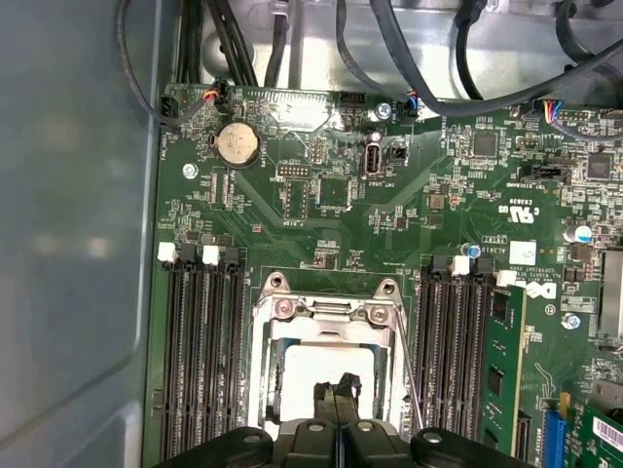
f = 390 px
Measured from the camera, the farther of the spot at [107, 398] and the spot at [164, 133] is the spot at [164, 133].
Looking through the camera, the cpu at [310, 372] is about 18.5 cm away.
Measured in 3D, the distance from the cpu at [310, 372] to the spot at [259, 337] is 3.0 cm.
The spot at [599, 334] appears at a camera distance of 19.4 cm.
